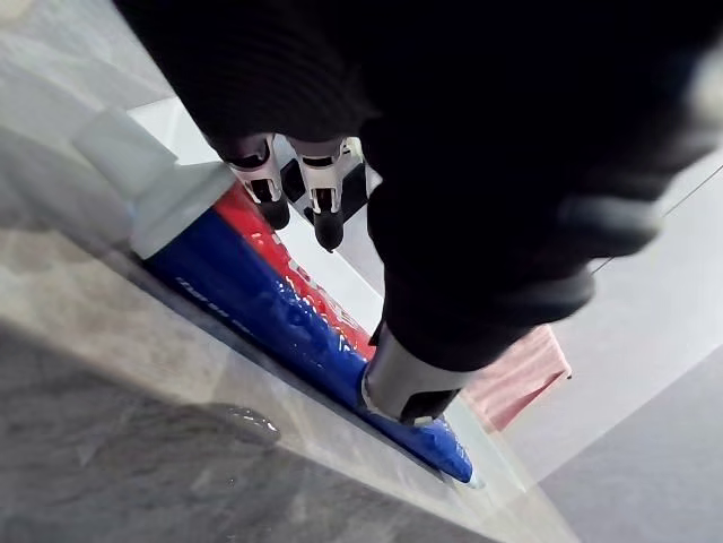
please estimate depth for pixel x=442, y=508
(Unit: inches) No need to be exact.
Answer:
~6 in.
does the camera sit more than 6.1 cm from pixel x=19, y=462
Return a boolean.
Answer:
True
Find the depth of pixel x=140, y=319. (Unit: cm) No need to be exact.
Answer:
~8 cm.
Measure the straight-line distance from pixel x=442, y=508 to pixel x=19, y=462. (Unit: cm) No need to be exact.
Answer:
~16 cm.
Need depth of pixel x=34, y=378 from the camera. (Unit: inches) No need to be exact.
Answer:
~3 in.
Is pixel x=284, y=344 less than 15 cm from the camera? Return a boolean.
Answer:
True
